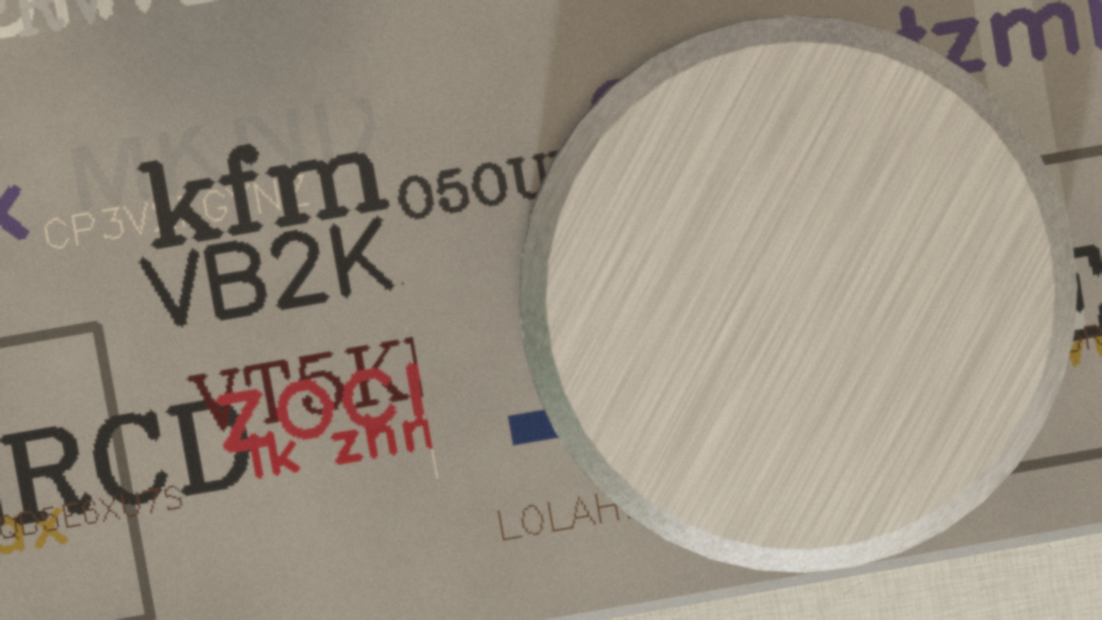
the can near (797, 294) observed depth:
51.2 centimeters.
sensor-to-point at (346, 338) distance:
54.7 centimeters.
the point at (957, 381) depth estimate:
51.3 centimeters.
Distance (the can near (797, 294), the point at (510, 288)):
5.6 centimeters.
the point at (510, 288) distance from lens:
54.7 centimeters.
